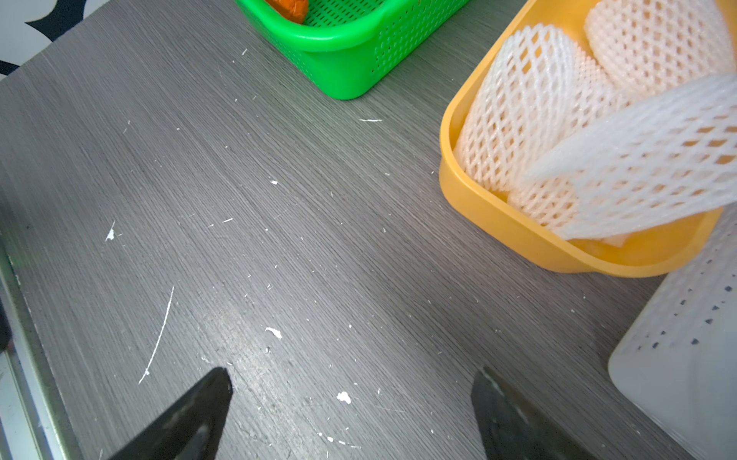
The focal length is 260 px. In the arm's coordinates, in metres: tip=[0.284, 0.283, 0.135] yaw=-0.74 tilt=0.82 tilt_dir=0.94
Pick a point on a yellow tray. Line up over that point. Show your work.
Yellow tray: at (658, 250)
Going straight down, the gripper lands at: (374, 354)
Error right in the picture ≈ 0.177 m
Error up in the picture ≈ 0.060 m
Picture right, in the arm's axes = (cos(yaw), sin(yaw)) = (cos(-0.74), sin(-0.74)) = (0.738, -0.674)
Picture up, in the arm's axes = (-sin(yaw), cos(yaw)) = (0.674, 0.738)
Move = error right × picture right + error up × picture up = 0.177 × (0.738, -0.674) + 0.060 × (0.674, 0.738) = (0.171, -0.075) m
Target = tip + move = (0.284, 0.283) + (0.171, -0.075) = (0.455, 0.208) m
Length of the move = √(0.171² + (-0.075)²) = 0.187 m
Lined up before the move (within 0.02 m)? 0.187 ≥ 0.02, so no
